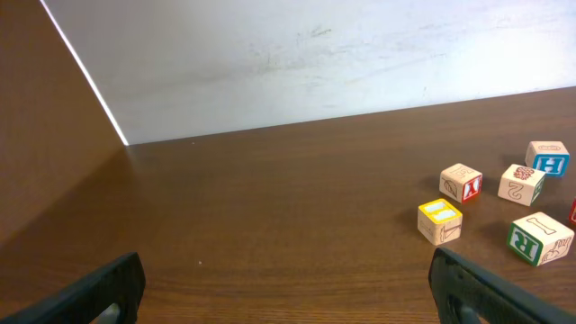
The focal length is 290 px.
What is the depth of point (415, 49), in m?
0.53
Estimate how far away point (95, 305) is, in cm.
7.1
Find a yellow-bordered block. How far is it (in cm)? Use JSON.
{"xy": [438, 214], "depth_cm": 28.7}
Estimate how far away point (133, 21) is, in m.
0.57
